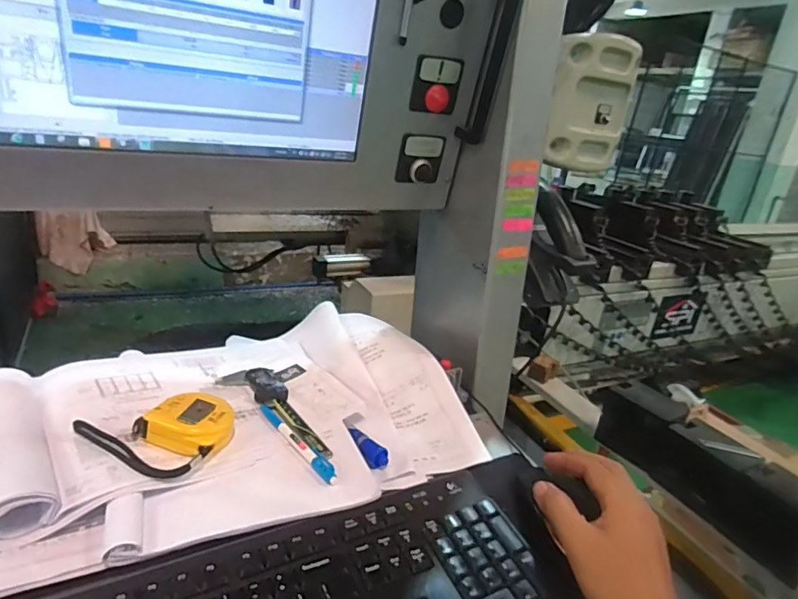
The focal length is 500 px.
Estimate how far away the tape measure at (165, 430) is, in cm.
45.2
